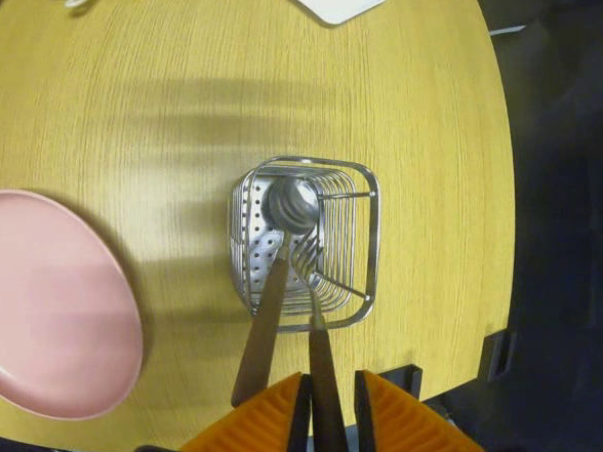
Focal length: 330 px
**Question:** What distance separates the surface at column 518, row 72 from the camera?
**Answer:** 0.578 m.

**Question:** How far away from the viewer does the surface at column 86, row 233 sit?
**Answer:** 0.210 m.

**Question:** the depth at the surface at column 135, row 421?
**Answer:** 0.234 m.

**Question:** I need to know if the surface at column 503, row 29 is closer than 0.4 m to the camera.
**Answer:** No.

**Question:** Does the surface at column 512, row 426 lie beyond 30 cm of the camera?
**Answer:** Yes.

